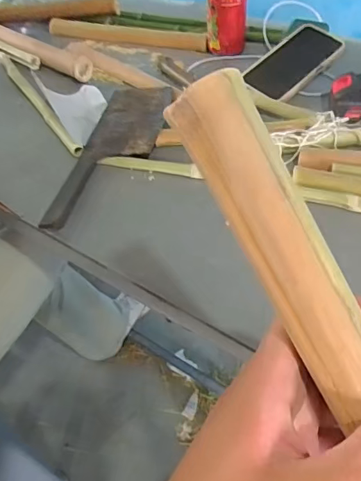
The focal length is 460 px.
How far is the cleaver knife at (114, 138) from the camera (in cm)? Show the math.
Opposite edges: (138, 88), (57, 230)
Actual size across the line of sight ≈ 20.7 cm
Size in pixels = √((138 - 57)² + (230 - 88)²) = 163 px
Depth = focal length · actual size / size in pixels = 460 · 20.7 / 163 = 58.4 cm
